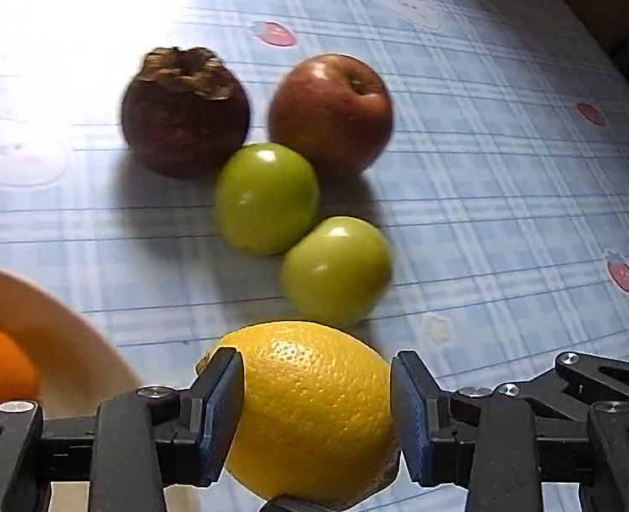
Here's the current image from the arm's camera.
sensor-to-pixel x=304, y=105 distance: 27.6 centimetres
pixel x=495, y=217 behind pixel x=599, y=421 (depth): 26.4 centimetres
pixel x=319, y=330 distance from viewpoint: 16.0 centimetres
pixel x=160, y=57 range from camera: 24.9 centimetres
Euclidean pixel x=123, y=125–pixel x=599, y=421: 22.6 centimetres
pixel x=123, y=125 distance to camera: 25.9 centimetres
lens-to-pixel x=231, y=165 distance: 25.8 centimetres
